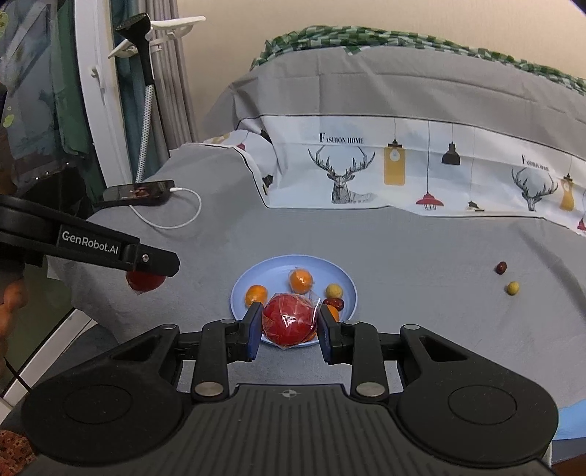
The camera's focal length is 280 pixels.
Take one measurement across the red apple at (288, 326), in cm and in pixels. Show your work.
Physical size ≈ 2.6 cm
Opposite edges: (288, 293), (288, 347)
Apparent size = 347 − 293 = 54 px
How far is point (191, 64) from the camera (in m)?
0.921
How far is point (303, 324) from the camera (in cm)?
12.2
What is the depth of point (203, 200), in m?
0.491
